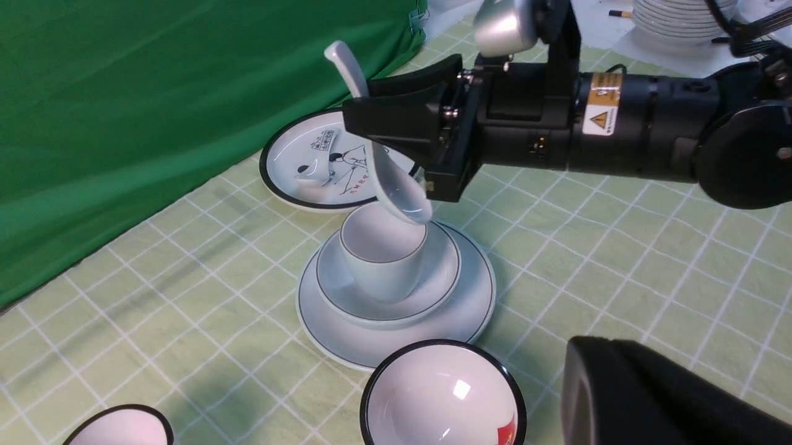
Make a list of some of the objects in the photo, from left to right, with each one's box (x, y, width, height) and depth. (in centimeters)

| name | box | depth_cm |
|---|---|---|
| white plate | [259, 109, 159, 104] | 63.3 |
| white plate | [296, 224, 200, 147] | 49.5 |
| white plate | [316, 222, 145, 107] | 49.4 |
| white cup | [340, 201, 88, 102] | 45.9 |
| white bowl | [360, 339, 167, 106] | 42.3 |
| white plate | [632, 12, 91, 26] | 79.6 |
| white plate | [633, 4, 87, 26] | 78.9 |
| white plate | [635, 22, 78, 26] | 81.9 |

